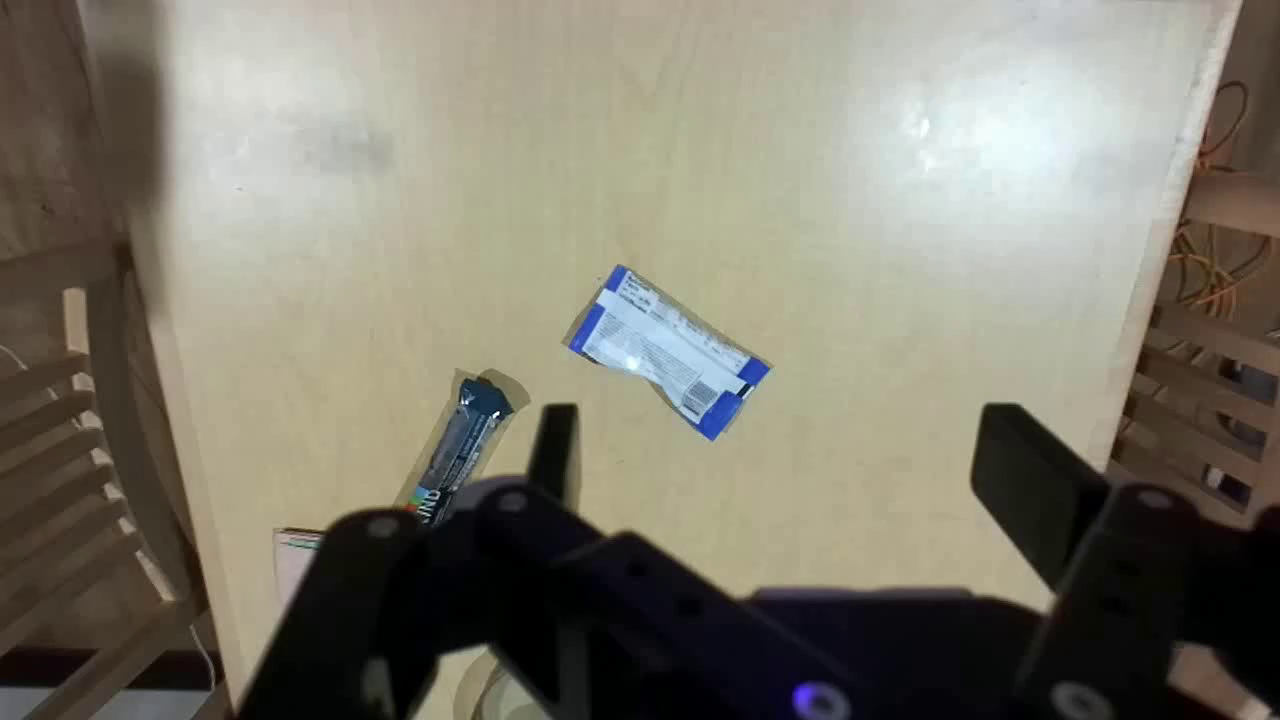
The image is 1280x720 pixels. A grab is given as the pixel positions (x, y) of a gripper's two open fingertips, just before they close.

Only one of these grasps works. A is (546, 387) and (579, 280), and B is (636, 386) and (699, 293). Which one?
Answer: B

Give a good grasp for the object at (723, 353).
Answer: [[647, 386], [705, 309]]

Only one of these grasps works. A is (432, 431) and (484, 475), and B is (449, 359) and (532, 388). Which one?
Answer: A

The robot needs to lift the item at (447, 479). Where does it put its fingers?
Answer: [[432, 426], [496, 453]]

